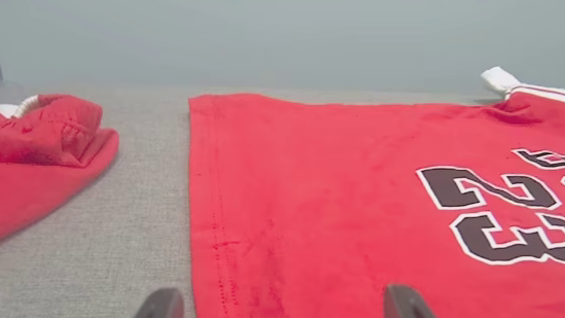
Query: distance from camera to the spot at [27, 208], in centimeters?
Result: 25 cm, roughly.
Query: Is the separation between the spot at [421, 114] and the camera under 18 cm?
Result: no
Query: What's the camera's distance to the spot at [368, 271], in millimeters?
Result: The spot at [368, 271] sits about 237 mm away.
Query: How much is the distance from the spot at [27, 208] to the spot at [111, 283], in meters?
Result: It's about 0.07 m.
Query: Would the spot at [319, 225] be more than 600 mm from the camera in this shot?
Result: no
